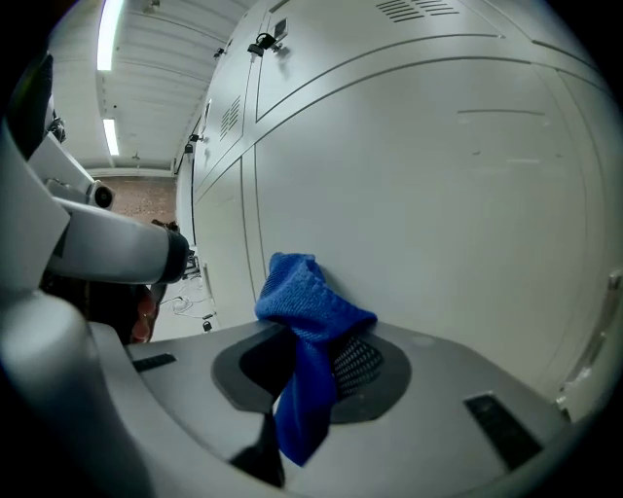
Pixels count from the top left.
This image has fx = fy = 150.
In this picture, how far from the camera is the spot at (389, 164) in inches?
Approx. 2.9 inches.
Depth of the spot at (292, 328) from the viewer in inches?
Approx. 3.2 inches.
Could you estimate how far the spot at (324, 354) is from the camera in inches?
Approx. 3.3 inches.
Quick one: depth of the spot at (352, 286) in inches?
Approx. 3.9 inches.
Find the real distance, not the image one, between the spot at (292, 328) and the spot at (324, 354). Use inches.
Approx. 1.2 inches.
I'm trying to tell which is farther from the camera, the spot at (339, 286) or the spot at (277, 219).
The spot at (277, 219).
Estimate depth: the spot at (277, 196). Use inches.
Approx. 5.1 inches.
